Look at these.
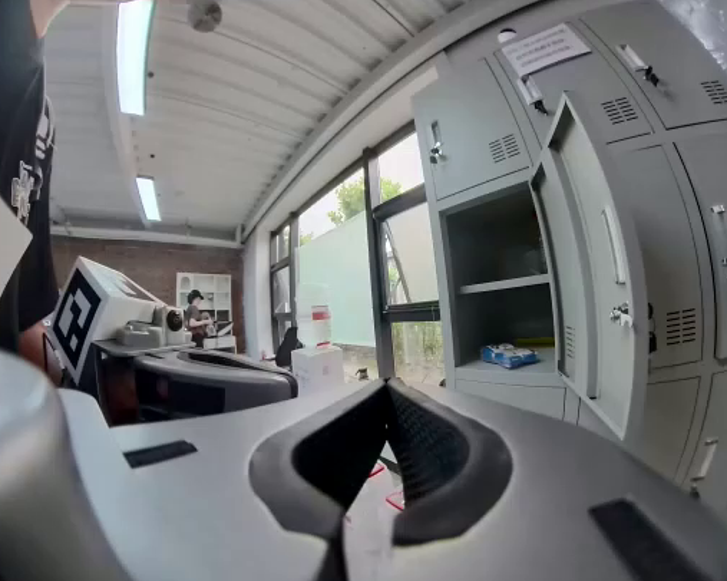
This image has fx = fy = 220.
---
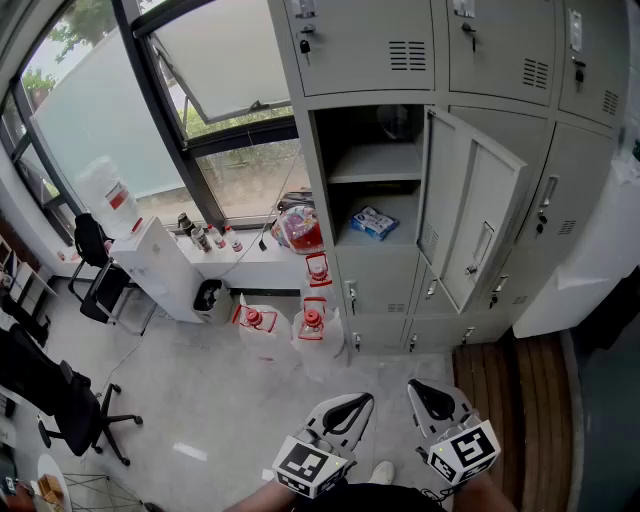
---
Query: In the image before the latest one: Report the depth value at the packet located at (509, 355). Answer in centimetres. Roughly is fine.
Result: 43 cm
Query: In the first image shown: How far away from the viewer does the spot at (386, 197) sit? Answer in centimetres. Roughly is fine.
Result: 174 cm
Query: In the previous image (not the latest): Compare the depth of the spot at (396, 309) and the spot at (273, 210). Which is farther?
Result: the spot at (273, 210)
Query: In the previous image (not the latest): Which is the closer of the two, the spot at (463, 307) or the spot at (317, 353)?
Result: the spot at (463, 307)
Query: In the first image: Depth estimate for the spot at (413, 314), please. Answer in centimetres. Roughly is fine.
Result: 149 cm
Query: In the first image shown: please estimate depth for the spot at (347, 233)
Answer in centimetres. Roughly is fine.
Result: 209 cm
